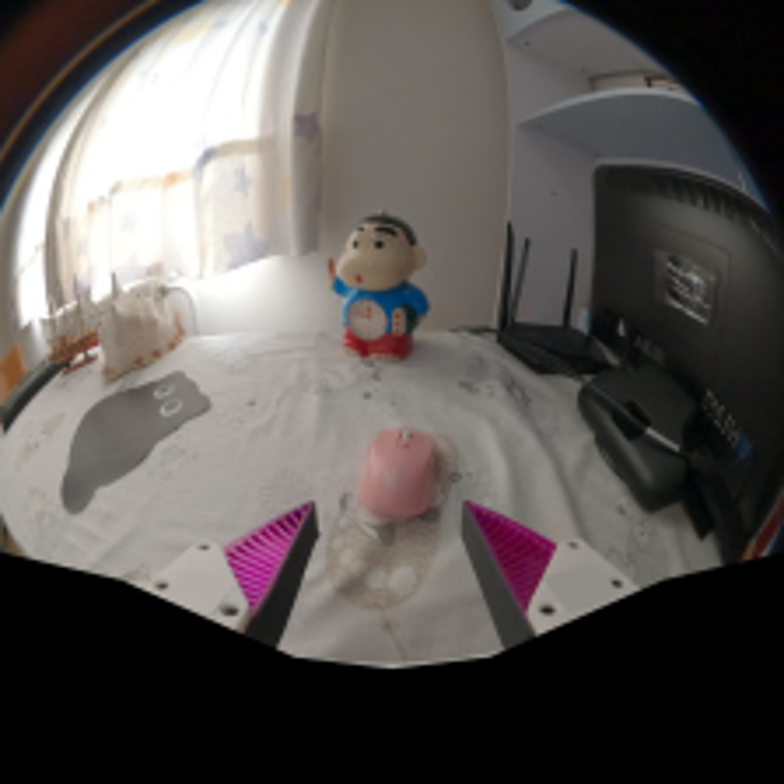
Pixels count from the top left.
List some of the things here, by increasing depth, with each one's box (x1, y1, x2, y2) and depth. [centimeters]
- pink computer mouse: [360, 427, 438, 522]; 25.3 cm
- cartoon boy figurine clock: [329, 214, 430, 360]; 39.9 cm

